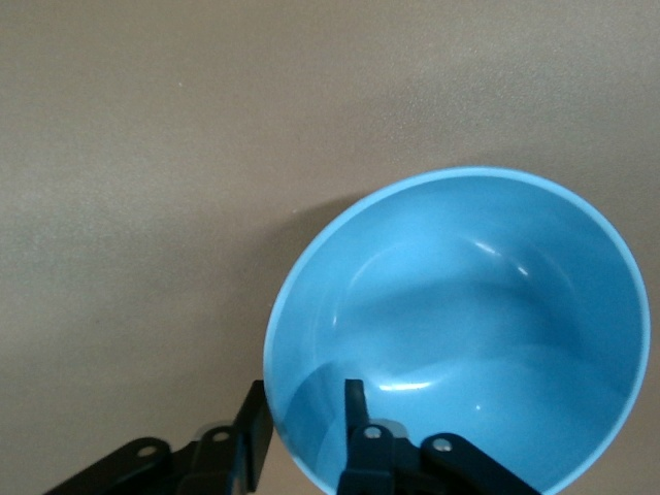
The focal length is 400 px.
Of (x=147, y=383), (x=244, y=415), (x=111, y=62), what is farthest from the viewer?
(x=147, y=383)

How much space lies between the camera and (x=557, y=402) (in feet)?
0.538

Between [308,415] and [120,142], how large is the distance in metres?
0.136

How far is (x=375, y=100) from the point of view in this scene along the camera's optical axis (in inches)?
6.69

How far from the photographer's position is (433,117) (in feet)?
0.566

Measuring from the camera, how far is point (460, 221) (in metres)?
0.160

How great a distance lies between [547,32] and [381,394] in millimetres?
173

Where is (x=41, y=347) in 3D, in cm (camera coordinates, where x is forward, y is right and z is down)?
(18.4, -13.5, 4.4)

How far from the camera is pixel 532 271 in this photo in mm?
168

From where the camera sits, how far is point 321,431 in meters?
0.153

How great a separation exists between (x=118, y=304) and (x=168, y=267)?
0.098 ft

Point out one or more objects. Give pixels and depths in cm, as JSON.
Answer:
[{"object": "blue bowl", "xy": [464, 330], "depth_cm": 18.2}]

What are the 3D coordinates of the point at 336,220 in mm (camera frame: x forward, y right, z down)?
(122, 1, -10)

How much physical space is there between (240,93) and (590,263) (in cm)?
15.1

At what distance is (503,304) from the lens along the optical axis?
0.589ft

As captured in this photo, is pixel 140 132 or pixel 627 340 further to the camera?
pixel 140 132

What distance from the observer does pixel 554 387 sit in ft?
0.547

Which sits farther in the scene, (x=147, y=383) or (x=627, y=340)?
(x=147, y=383)
